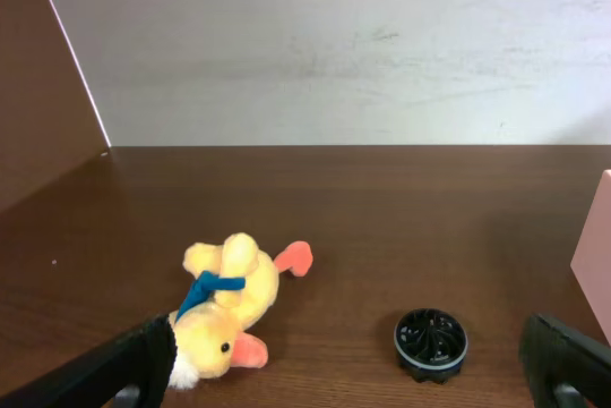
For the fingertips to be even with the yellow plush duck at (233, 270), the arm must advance 156 mm.
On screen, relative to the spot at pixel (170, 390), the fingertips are higher.
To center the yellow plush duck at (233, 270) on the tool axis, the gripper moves 88 mm left and 94 mm down.
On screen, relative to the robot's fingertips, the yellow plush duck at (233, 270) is higher.
